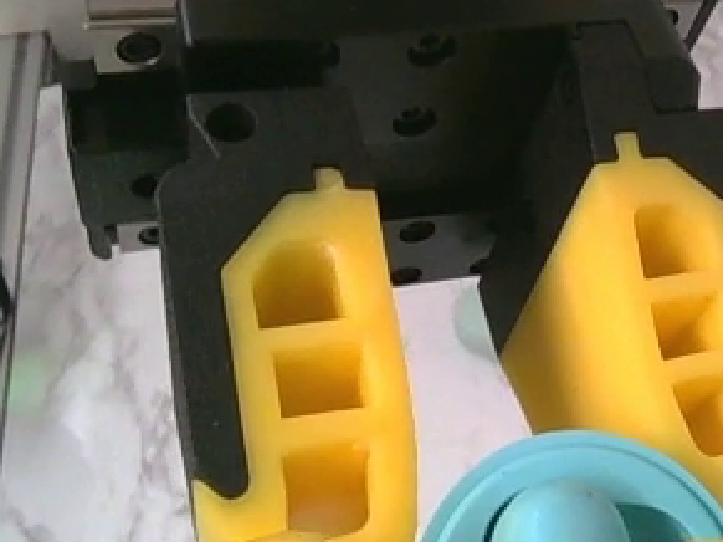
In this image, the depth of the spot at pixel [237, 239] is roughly 5 in.
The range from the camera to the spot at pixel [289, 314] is 5 in.
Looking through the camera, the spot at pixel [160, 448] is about 21 in away.
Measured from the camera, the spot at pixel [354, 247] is 5 in away.
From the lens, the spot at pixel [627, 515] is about 4 in away.
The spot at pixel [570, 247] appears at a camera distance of 5 in.
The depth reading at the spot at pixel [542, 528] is 4 in.
